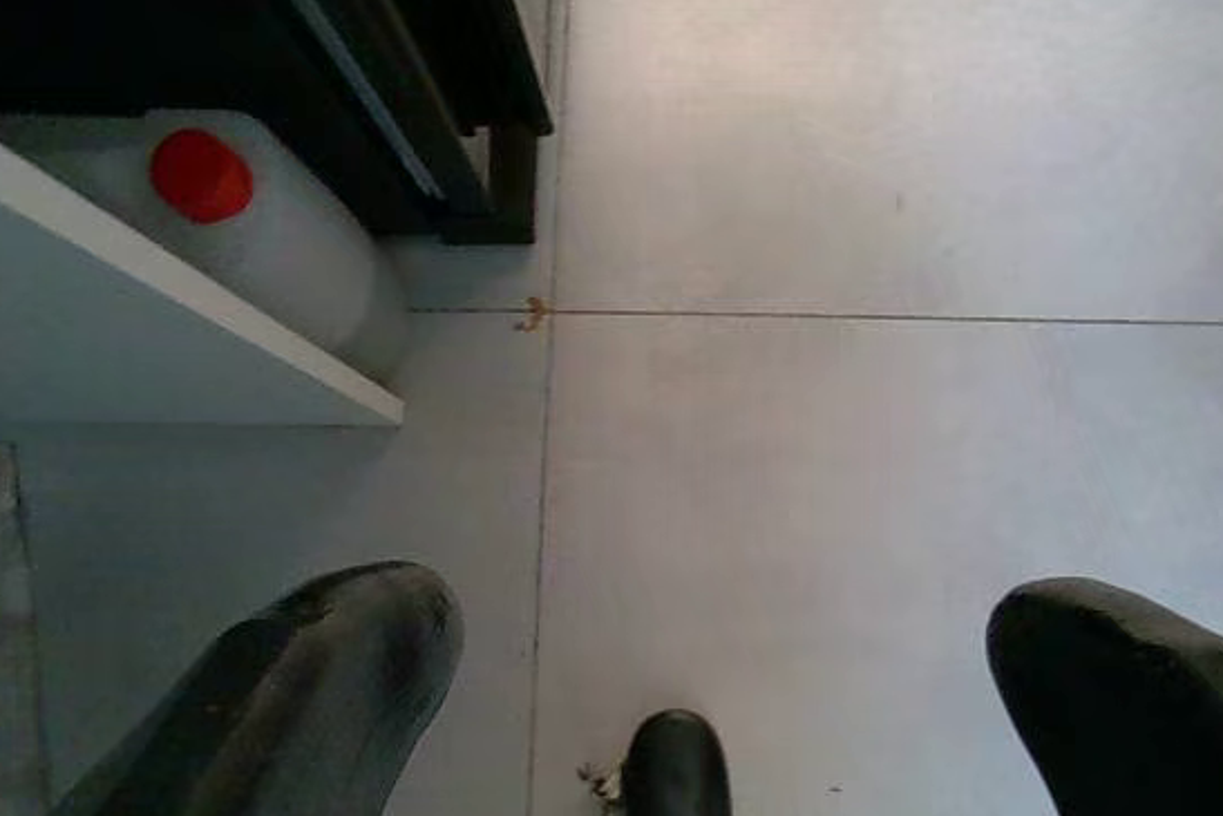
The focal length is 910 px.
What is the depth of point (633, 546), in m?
0.654
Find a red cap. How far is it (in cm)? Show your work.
Position in the image: (211, 186)
Edges: (172, 206), (230, 148)
Apparent size = sqrt((230 - 172)^2 + (206 - 148)^2) = 82 px
Physical size ≈ 4.1 cm
Depth = focal length * physical size / apparent size = 910 * 4.1 / 82 = 45.5 cm
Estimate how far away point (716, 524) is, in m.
0.652
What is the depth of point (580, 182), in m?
0.676
